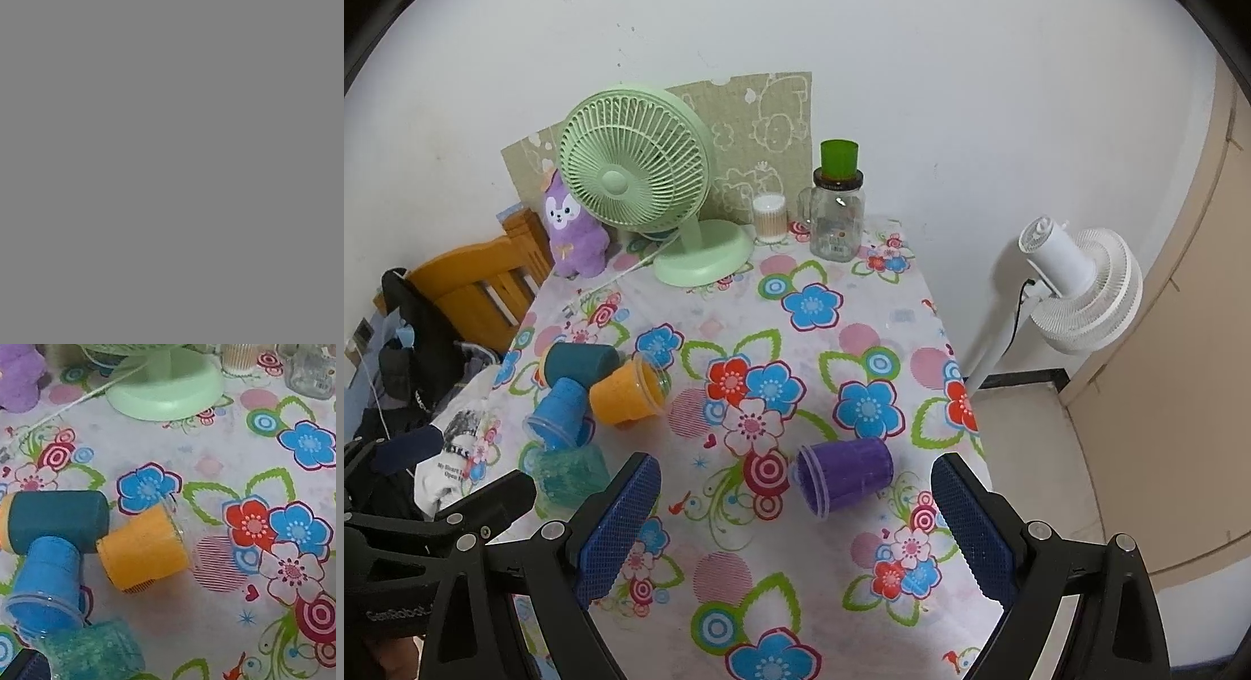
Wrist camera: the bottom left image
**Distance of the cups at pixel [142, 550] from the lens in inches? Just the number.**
12.7

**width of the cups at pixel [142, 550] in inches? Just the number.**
2.9

